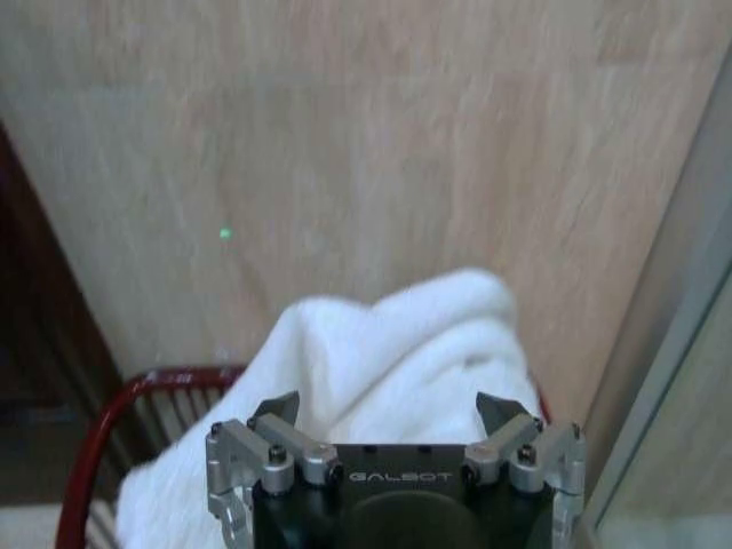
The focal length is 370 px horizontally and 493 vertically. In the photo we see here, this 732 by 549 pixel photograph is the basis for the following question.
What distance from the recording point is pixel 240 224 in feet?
0.977

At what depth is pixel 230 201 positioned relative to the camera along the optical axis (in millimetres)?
289

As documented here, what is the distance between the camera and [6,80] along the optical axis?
9.56 inches

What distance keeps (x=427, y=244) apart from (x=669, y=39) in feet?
0.641

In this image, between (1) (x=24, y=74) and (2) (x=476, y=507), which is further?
(1) (x=24, y=74)

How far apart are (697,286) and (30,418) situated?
32.88 inches

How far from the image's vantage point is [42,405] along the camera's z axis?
547 mm

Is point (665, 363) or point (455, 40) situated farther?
point (665, 363)

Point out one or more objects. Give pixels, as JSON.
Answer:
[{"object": "towel", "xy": [389, 344]}]

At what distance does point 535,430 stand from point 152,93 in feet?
0.911

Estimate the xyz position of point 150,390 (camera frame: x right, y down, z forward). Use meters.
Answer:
(-0.218, 0.082, 0.363)

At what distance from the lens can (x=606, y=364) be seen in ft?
1.248

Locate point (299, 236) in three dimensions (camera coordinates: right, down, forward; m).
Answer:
(-0.058, -0.028, 0.305)

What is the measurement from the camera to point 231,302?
333 millimetres

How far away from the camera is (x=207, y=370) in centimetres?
36.7

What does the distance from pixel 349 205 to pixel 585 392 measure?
0.308 m

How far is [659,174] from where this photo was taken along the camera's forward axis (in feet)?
0.956

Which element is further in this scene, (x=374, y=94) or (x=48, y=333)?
(x=48, y=333)
